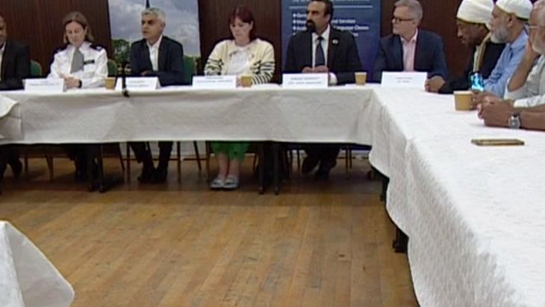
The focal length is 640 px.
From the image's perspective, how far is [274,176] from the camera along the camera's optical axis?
13.7ft

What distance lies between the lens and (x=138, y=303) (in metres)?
2.47

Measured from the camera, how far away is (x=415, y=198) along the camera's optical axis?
187 cm

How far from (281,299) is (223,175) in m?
1.84

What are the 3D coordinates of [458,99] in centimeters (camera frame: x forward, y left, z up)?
(259, -74, 22)

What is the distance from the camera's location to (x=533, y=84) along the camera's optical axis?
2.87 metres

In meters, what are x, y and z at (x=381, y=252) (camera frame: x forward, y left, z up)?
(2.97, -0.49, -0.45)

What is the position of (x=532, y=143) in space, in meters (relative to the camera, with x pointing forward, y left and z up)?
(1.88, -0.74, 0.03)

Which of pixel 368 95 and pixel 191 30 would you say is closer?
pixel 368 95

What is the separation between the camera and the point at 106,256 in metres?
3.00

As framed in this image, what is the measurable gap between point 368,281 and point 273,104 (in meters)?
1.47

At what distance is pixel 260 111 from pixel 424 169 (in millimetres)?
2226

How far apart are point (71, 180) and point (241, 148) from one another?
133cm

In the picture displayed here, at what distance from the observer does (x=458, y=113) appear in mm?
2528

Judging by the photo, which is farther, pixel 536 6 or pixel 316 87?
pixel 316 87

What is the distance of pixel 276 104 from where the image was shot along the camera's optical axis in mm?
3810

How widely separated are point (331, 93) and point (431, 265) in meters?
2.27

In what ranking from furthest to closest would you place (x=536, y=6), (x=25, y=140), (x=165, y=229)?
(x=25, y=140), (x=165, y=229), (x=536, y=6)

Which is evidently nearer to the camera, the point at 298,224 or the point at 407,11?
the point at 298,224

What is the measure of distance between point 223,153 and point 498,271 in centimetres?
335

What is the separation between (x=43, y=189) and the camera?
4358 millimetres

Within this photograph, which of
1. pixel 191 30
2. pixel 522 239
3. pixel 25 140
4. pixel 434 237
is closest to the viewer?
pixel 522 239

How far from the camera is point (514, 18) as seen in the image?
3342 mm
